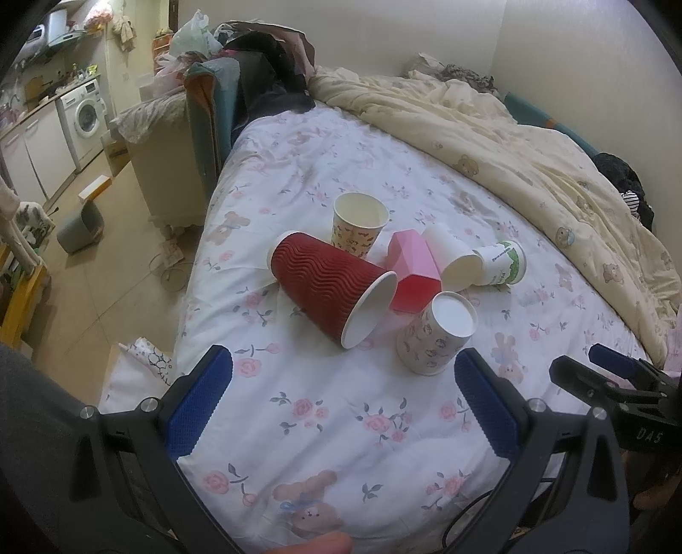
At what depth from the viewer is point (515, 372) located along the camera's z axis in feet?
0.85

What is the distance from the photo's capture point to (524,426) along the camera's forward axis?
54mm

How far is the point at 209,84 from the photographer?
0.34m

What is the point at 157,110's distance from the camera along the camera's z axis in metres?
0.48

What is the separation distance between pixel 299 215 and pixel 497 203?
1.405ft

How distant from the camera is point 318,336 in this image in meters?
0.26

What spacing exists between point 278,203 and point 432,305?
271 mm

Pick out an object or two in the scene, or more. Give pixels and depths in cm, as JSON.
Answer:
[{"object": "overturned floral cup", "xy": [435, 335], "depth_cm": 22.1}, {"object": "upright patterned cup", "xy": [358, 224], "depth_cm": 29.3}, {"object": "red ribbed cup", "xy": [330, 284], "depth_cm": 22.9}, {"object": "pink cup", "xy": [414, 271], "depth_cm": 26.7}]

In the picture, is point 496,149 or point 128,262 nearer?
point 496,149

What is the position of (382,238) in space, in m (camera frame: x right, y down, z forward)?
(0.059, -0.052, 0.380)

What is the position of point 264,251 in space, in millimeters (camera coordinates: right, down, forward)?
(-95, -28, 308)

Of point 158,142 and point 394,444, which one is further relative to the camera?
point 158,142

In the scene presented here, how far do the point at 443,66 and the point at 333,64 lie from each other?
685mm

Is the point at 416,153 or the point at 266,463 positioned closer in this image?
the point at 266,463

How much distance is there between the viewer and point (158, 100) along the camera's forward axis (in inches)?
19.27

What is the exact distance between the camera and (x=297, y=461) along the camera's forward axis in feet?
0.56

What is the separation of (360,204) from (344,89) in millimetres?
694

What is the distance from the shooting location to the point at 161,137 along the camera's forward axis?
54.3cm
